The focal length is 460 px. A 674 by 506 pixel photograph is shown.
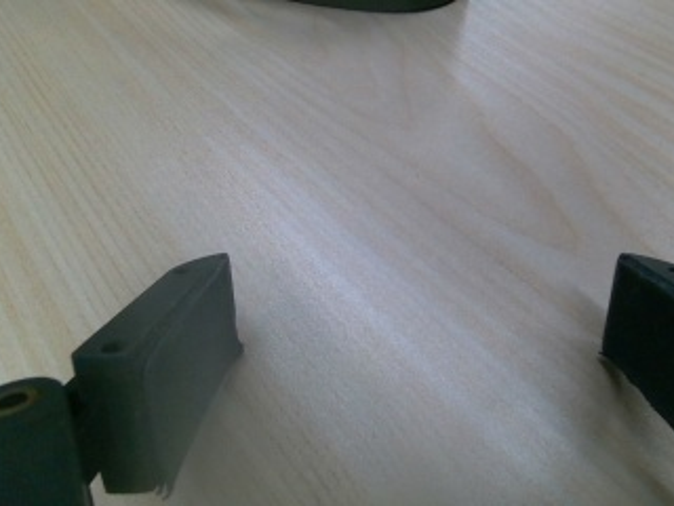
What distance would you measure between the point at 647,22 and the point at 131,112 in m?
0.223

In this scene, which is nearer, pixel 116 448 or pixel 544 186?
pixel 116 448

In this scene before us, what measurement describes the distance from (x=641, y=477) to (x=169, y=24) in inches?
9.46

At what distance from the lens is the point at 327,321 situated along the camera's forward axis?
13.0 centimetres

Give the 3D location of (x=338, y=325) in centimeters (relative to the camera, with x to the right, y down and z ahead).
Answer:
(0.1, 2.0, 12.9)

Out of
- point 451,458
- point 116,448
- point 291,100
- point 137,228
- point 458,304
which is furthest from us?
point 291,100

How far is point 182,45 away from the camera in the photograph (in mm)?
203

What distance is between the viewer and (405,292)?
132mm

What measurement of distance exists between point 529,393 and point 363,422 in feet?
0.143

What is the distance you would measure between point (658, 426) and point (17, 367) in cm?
16.6

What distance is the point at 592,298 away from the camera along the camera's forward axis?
12.6 centimetres

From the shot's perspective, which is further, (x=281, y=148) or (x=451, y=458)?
(x=281, y=148)

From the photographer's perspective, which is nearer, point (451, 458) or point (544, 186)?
point (451, 458)

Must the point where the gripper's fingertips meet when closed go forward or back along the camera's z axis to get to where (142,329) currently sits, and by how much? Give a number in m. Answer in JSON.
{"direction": "back", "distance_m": 0.041}

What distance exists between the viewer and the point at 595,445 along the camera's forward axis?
106 millimetres

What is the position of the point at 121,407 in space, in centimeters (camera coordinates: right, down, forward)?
(-3.0, 2.1, 6.6)

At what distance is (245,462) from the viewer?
4.46 inches

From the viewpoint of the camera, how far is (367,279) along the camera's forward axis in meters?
0.136

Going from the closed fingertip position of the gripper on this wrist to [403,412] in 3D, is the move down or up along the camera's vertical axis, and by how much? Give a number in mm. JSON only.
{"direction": "down", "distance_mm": 34}

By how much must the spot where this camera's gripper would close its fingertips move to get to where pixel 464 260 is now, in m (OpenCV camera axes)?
(0.020, -0.004, 0.025)

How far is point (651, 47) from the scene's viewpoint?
0.600 ft

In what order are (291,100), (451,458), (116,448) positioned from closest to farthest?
(116,448), (451,458), (291,100)

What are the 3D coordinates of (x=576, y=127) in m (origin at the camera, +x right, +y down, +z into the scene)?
(0.089, -0.047, 0.162)

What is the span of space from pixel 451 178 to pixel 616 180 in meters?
0.056

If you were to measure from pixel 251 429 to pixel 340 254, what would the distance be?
0.055m

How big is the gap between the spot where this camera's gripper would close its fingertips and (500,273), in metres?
0.037

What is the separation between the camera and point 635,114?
0.163 m
